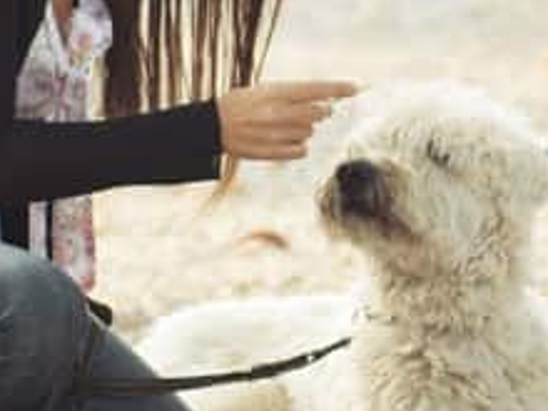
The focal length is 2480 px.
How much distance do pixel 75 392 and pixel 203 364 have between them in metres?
0.51

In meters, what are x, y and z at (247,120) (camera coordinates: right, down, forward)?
(-0.04, -0.14, 4.05)

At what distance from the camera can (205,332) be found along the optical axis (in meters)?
4.96

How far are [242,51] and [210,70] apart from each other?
104 mm

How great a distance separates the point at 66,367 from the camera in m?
4.34

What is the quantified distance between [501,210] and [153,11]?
784 mm

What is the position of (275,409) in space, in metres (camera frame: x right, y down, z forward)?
(0.00, 0.40, 4.88)

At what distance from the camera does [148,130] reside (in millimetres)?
4065

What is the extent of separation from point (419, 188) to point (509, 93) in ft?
22.5

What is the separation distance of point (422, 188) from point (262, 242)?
3607 mm

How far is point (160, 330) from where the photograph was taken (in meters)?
5.07

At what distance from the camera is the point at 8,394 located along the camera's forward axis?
13.9 feet

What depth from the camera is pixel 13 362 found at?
420 cm

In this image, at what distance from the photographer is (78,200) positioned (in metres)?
4.76

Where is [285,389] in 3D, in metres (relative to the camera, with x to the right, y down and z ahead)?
(0.02, 0.36, 4.89)

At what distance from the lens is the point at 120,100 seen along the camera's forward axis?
475cm

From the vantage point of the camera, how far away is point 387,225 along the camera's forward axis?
4.23 metres

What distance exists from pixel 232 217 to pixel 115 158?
13.8ft
